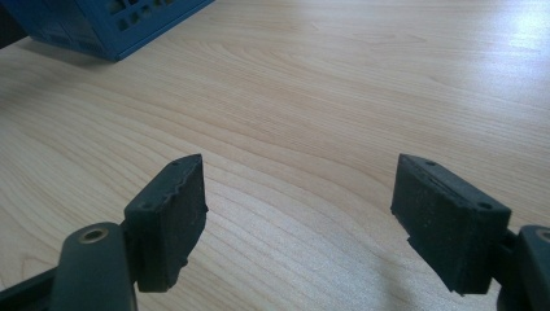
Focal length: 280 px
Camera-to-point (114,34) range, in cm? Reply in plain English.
Close to 30.8 centimetres.
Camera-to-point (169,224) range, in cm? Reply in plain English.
Close to 6.9 centimetres.
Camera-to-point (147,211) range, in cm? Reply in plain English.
Close to 6.5 centimetres.
